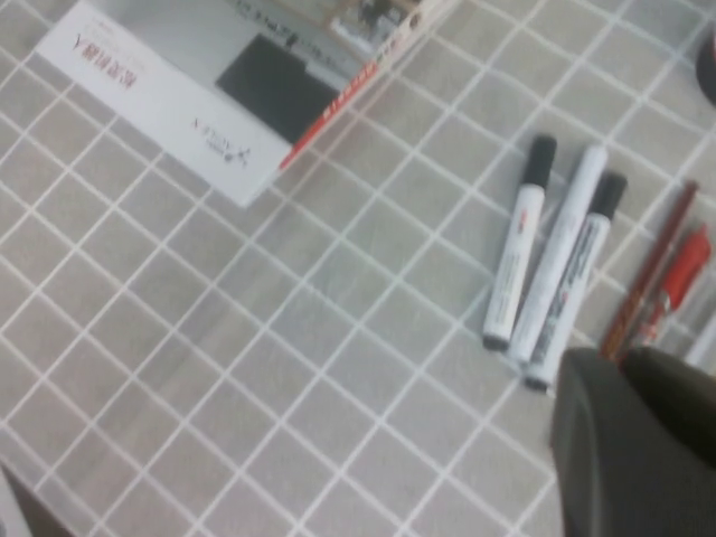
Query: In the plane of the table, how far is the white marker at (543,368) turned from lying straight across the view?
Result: 66 deg
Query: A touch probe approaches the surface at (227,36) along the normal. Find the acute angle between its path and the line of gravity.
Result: 1 deg
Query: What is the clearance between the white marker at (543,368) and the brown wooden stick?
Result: 19 mm
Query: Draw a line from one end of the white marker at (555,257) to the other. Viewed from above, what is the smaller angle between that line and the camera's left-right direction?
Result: 66 deg
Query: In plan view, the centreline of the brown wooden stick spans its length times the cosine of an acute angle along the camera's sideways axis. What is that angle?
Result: 60 deg
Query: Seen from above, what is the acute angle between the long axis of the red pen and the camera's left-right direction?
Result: 56 deg
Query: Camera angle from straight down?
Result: 19 deg
